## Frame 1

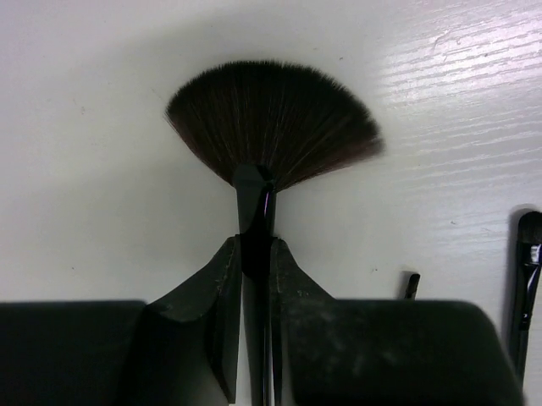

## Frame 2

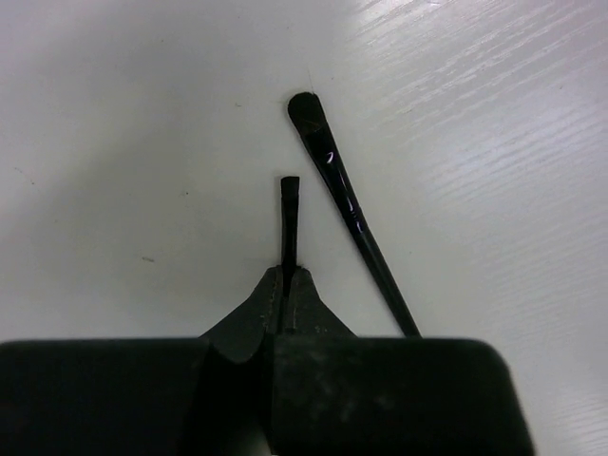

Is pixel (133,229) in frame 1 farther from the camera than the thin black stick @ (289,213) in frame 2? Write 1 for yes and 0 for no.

1

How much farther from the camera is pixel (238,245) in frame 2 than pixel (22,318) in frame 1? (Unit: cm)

11.1

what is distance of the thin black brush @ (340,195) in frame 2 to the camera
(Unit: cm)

13.1

